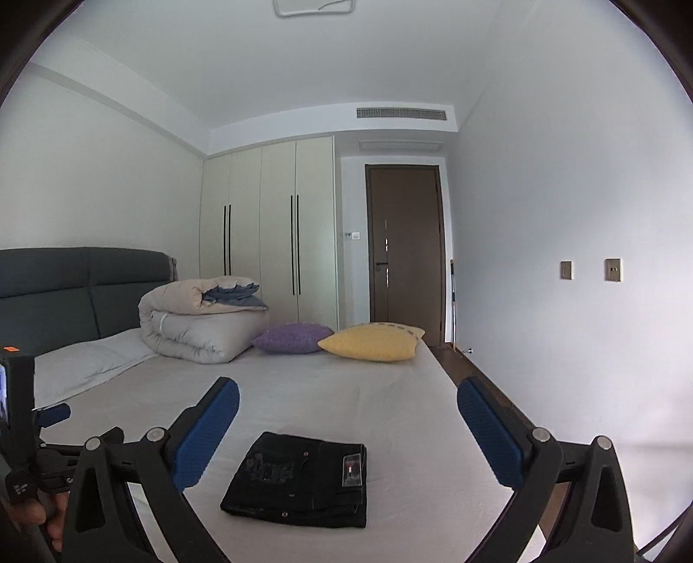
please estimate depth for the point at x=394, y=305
about 374.6 centimeters
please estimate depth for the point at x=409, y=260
about 365.9 centimeters
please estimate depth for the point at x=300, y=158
about 292.5 centimeters
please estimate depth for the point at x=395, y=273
about 369.2 centimeters
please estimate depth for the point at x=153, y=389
about 84.0 centimeters
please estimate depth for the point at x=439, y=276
about 366.0 centimeters
